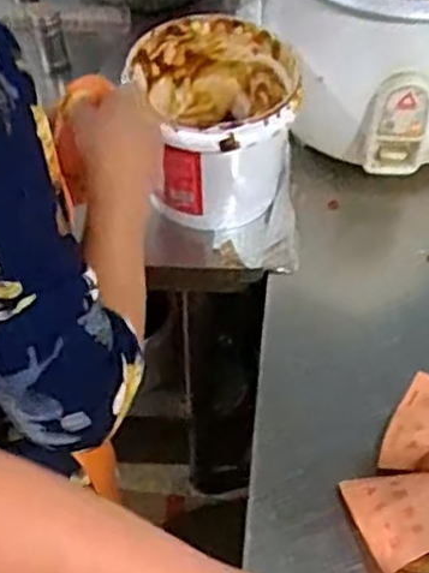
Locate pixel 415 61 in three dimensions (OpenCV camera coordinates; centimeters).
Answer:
(19.7, -21.3, 81.5)

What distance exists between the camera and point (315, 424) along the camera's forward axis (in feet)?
2.549

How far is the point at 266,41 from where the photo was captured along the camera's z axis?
35.27 inches

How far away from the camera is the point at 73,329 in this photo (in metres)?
0.493

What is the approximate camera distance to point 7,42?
0.431 m

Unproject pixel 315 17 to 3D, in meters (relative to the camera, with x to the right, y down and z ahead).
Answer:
(0.103, -0.264, 0.855)

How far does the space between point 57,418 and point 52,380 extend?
1.39 inches

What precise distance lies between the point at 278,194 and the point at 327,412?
0.281 metres

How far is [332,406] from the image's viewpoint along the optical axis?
790 mm

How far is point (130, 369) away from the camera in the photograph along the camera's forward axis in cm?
53.6

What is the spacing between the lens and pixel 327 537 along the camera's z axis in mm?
696

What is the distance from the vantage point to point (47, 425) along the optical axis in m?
0.518

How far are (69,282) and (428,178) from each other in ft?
1.981

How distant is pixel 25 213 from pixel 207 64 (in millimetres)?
538

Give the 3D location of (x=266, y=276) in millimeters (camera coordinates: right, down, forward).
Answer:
(59, -7, 899)

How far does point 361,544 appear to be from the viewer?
69.0 centimetres

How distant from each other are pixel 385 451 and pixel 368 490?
52mm
